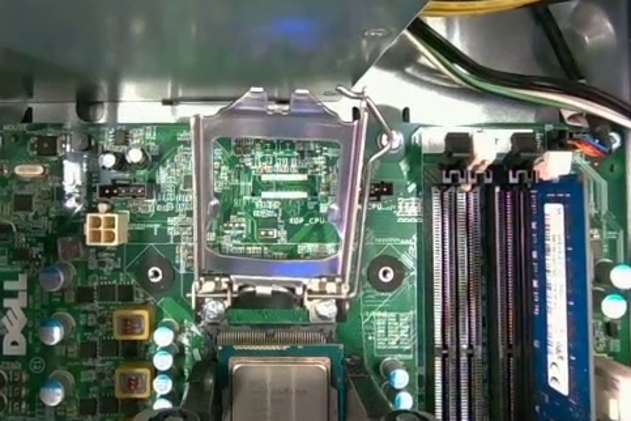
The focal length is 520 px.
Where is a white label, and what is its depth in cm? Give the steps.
Pixel: (554, 212)
Opposite edges: (553, 204), (558, 391)
Span in the image = sqrt((558 - 553)**2 + (391 - 204)**2) = 187 px
Actual span ~ 5.3 cm
Distance = focal length * actual span / span in the image = 520 * 5.3 / 187 = 14.7 cm
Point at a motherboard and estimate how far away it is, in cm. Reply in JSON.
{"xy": [81, 300], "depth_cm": 16.9}
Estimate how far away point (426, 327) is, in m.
0.168
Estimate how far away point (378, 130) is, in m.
0.171
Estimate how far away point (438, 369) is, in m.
0.165
